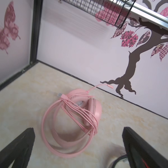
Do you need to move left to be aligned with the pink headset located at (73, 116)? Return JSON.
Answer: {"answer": true}
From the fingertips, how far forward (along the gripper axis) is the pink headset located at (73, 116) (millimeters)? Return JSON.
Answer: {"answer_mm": 216}
